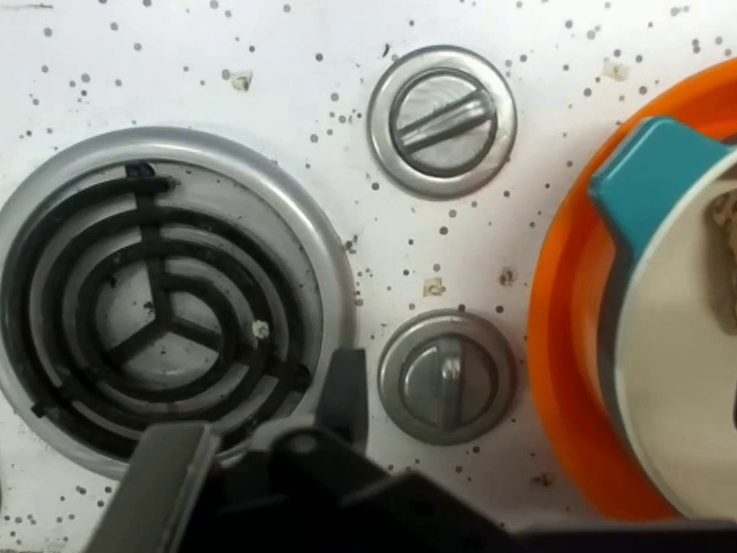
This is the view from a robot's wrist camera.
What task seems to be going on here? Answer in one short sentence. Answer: A robot or hand-held gripper seems to be working at a toy or model stove, though the exact task isn't clear.
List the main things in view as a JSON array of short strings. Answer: ["black coil burner with a silver rim", "upper silver knob", "lower silver knob", "orange round dish or bowl", "cream container with a teal handle", "white speckled surface", "dark gripper"]
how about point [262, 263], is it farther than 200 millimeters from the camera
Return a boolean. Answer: True
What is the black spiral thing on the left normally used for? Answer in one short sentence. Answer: It looks like a stove burner coil, which is normally used to heat pots and pans.
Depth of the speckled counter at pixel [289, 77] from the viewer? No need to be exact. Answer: Roughly 250 millimeters from the viewpoint.
